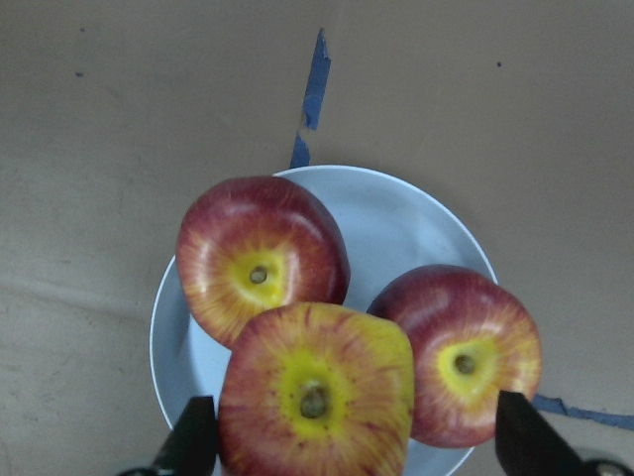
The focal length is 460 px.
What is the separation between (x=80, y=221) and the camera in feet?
0.821

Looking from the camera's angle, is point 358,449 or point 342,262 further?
point 342,262

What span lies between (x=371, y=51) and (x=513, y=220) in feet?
0.390

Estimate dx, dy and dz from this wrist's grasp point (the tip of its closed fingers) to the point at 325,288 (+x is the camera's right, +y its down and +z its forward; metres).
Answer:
(-0.009, -0.038, 0.024)

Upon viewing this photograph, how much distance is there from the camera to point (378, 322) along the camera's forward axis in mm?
137

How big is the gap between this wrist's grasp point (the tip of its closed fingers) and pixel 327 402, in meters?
0.037

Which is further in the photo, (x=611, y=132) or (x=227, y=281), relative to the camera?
(x=611, y=132)

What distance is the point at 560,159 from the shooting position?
0.811ft

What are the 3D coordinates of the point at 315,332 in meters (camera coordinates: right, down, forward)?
(-0.001, 0.027, 0.131)

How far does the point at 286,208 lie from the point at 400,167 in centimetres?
9.0

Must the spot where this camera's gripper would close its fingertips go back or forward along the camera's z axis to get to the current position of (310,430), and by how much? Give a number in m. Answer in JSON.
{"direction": "back", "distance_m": 0.036}

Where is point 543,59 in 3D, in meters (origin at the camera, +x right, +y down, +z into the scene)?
(0.120, -0.096, 0.245)

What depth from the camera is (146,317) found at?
25.2 cm

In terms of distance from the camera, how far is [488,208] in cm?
24.9

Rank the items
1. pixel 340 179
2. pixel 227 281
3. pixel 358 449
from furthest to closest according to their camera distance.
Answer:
pixel 340 179 > pixel 227 281 > pixel 358 449

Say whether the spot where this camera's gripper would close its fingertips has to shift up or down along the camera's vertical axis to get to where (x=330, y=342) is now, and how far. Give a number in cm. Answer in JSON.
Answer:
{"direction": "up", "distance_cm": 2.9}

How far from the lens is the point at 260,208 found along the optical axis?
0.594 ft

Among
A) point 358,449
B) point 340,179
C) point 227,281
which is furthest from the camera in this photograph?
point 340,179

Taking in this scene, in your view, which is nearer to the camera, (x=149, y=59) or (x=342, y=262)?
(x=342, y=262)

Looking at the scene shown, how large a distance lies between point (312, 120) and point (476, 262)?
4.46 inches

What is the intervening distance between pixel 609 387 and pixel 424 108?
18.5 cm

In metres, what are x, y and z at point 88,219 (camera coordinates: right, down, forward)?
(-0.125, -0.011, 0.250)

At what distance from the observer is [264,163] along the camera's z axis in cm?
24.8

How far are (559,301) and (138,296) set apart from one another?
231 mm

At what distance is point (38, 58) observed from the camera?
0.808ft

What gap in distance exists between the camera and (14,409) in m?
0.255

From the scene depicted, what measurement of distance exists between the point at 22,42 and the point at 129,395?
0.200 m
